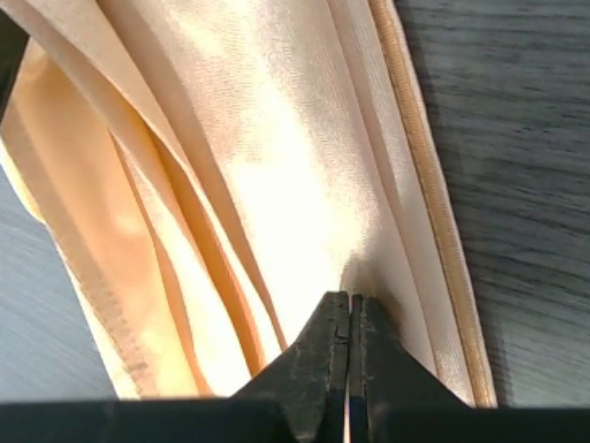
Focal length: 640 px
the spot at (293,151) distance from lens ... 137 millimetres
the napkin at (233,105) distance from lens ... 143 millimetres
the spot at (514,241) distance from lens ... 115 millimetres
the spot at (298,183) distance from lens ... 141 millimetres
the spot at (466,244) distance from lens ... 123 millimetres
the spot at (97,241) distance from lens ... 187 millimetres
